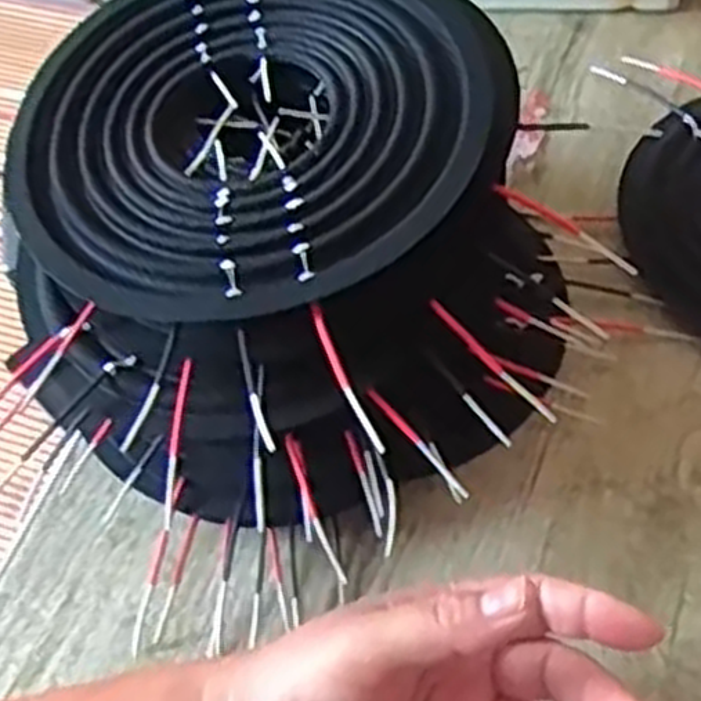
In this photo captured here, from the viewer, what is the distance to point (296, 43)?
16.09 inches

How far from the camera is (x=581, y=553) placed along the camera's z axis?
436 mm

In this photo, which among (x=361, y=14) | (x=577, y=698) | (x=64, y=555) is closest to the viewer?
(x=577, y=698)

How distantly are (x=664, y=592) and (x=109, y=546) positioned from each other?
0.765 ft

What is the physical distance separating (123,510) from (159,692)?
0.129 metres

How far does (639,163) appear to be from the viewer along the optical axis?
1.747 feet

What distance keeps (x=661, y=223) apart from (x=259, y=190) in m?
0.234

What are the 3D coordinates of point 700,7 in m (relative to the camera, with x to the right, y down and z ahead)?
(0.207, -0.203, 0.611)

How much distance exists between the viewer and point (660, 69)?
57.8 cm

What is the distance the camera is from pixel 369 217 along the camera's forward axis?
1.183 ft

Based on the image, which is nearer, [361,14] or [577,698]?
[577,698]

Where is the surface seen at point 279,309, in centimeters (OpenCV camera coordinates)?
(-2.4, -1.4, 35.0)

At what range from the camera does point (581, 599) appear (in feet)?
1.131

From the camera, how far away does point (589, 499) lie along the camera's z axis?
0.449 metres

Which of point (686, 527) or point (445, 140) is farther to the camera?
point (686, 527)

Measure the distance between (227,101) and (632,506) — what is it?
238 millimetres

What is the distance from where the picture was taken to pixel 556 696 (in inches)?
13.40

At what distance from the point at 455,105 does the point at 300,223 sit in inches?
2.87

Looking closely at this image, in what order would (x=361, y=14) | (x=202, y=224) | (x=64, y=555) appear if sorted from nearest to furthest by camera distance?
1. (x=202, y=224)
2. (x=361, y=14)
3. (x=64, y=555)

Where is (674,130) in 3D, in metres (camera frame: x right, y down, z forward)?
(0.169, -0.115, 0.541)

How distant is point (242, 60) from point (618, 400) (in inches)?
8.78

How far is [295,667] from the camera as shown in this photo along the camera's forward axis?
33.5 cm

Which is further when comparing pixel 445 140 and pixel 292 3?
pixel 292 3
